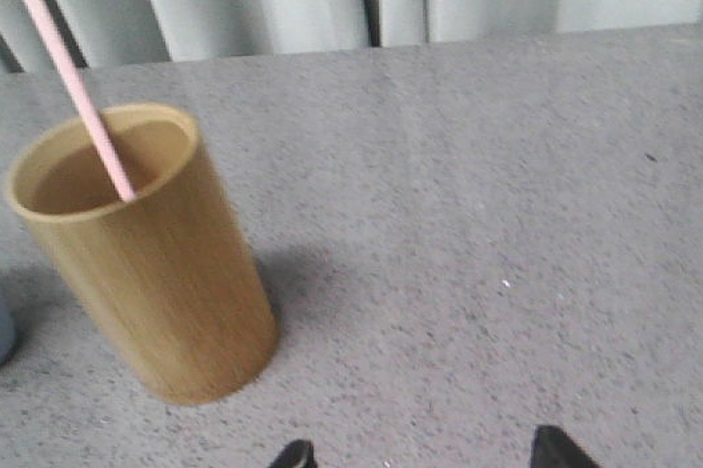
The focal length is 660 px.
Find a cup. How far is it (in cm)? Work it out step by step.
Position in the image: (158, 266)
Opposite edges: (82, 303), (226, 201)
Size in pixels = √((226 - 82)² + (303 - 201)²) = 176 px
True size ≈ 7.5 cm
Depth = focal length · true size / size in pixels = 660 · 7.5 / 176 = 28.1 cm
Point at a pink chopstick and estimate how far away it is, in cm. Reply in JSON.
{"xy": [56, 55], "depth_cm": 28.4}
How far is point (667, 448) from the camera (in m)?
0.304
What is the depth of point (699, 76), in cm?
51.3
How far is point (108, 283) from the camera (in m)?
0.273
